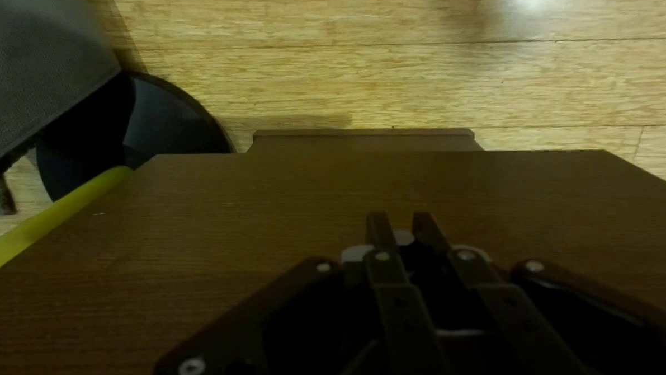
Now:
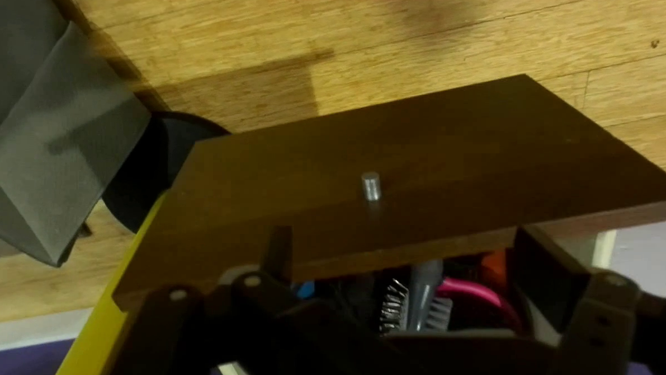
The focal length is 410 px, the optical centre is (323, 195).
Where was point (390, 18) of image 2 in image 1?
[425, 14]
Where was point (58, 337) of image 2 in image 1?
out of view
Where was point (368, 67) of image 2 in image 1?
[389, 68]
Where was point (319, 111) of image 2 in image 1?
[322, 110]
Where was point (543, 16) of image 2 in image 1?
[601, 49]
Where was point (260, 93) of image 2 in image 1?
[258, 74]
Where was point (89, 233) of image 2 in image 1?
[13, 210]
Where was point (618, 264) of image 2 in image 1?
out of view
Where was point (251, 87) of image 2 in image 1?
[249, 64]
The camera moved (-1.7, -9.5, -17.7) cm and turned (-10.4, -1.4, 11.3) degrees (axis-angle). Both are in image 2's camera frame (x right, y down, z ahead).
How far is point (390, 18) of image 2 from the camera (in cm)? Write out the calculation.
Match in image 1: (425, 14)
Lens distortion: small
Corrected for the turn = (425, 14) rotated by (10.4, 1.4, -11.3) degrees = (398, -105)
Disparity in y = -105 - 18 = -123 px
Pixels from centre = -105 - 195 = -300 px
Depth = (focal length × move down - pixels from centre × move ahead) / disparity = (410 × (-9.5) - (-300) × (-17.7)) / (-123) = (-3895 - 5310) / (-123) = -9205 / (-123) = 74.8 cm
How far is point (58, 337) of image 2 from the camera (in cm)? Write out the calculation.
Match in image 1: out of view, so can't triangulate
Estimated depth ≈ 111.5 cm
